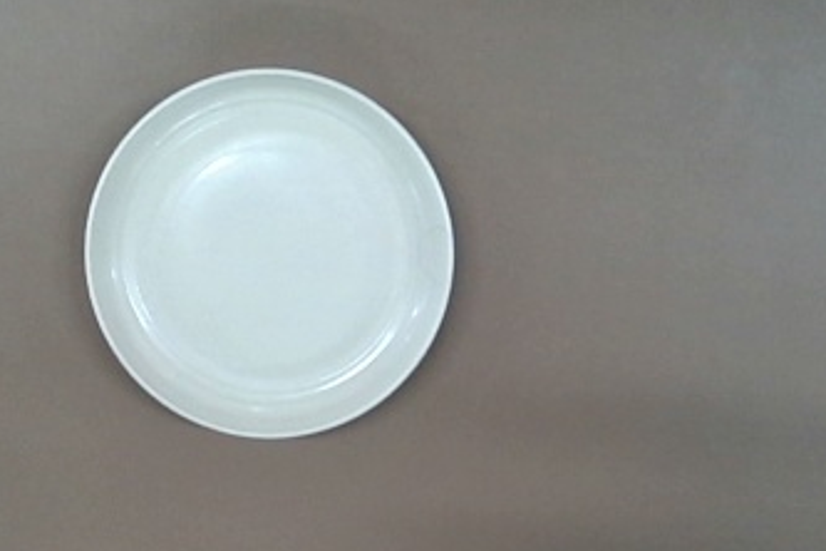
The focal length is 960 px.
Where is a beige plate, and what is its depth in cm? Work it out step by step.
Pixel: (269, 254)
Edges: (85, 254), (455, 254)
Apparent size = 455 − 85 = 370 px
Physical size ≈ 19.9 cm
Depth = focal length × physical size ÷ apparent size = 960 × 19.9 ÷ 370 = 51.6 cm
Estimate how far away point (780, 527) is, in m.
0.567
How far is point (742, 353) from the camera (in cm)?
54.6
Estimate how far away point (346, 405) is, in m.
0.541
